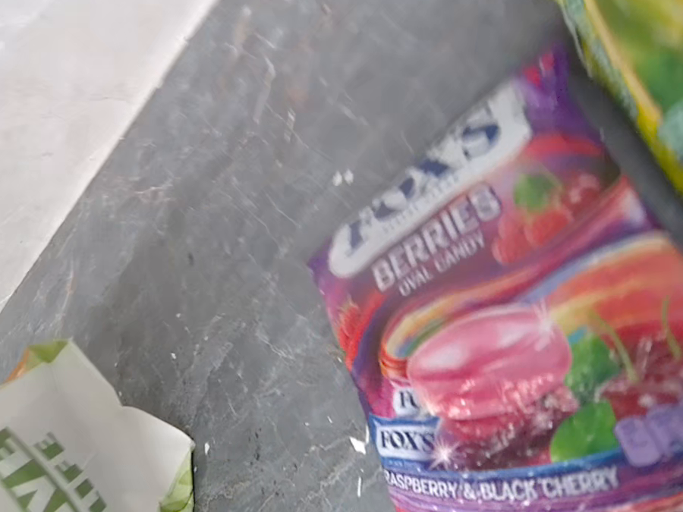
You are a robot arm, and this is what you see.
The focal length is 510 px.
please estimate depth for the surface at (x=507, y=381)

Maybe 18.1 centimeters.

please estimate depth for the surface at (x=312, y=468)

Maybe 25.1 centimeters.

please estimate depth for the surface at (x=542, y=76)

Maybe 20.4 centimeters.

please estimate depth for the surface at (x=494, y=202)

Maybe 19.3 centimeters.

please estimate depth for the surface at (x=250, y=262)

Maybe 31.2 centimeters.

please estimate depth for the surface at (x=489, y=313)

Maybe 18.7 centimeters.

